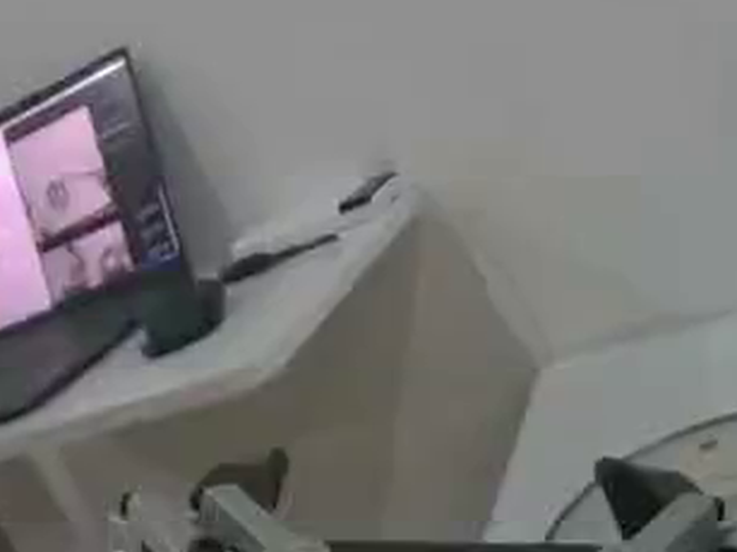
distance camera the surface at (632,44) The camera is 67.5 centimeters from the surface at (632,44).
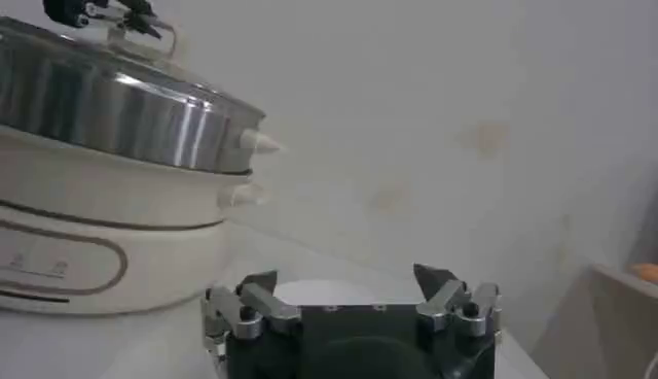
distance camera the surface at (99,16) The camera is 34.7 centimeters from the surface at (99,16).
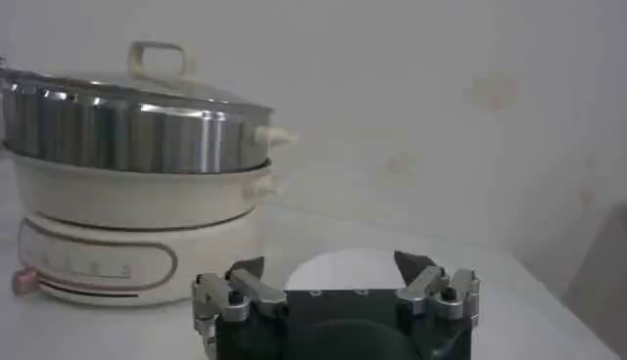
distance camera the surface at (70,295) The camera is 32.9 centimeters from the surface at (70,295).
